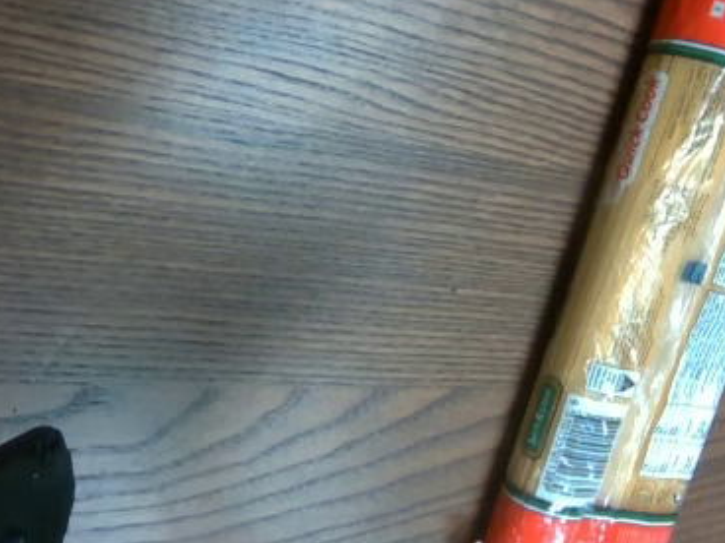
(1) The small barcode @ (588, 431): how long (cm)? A rough figure will do. Just the number.
Solution: 4
(2) Give me the depth of the small barcode @ (588, 431). Measure in cm. A rough figure will do. Just the number.
Solution: 24
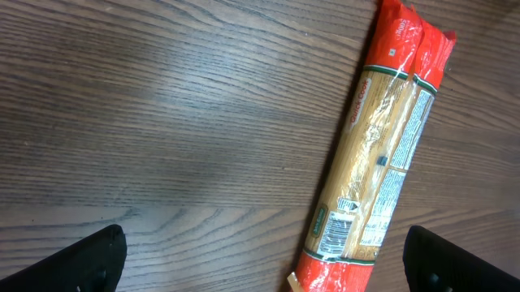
(3) Give me the depth of the small barcode @ (338, 226). Measure in cm. A rough figure will do. Just the number.
Solution: 24
